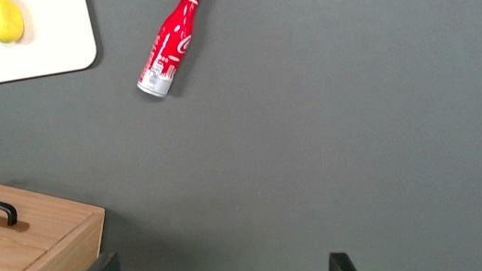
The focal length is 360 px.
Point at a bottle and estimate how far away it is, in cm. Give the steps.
Location: (174, 36)
Endpoints: (158, 33), (187, 47)
Apparent size = √((187 − 158)² + (47 − 33)²) = 32 px
Physical size ≈ 5.1 cm
Depth = focal length × physical size ÷ apparent size = 360 × 5.1 ÷ 32 = 57.4 cm
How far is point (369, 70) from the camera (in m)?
0.606
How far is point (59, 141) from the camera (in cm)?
64.1
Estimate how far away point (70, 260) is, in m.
0.538
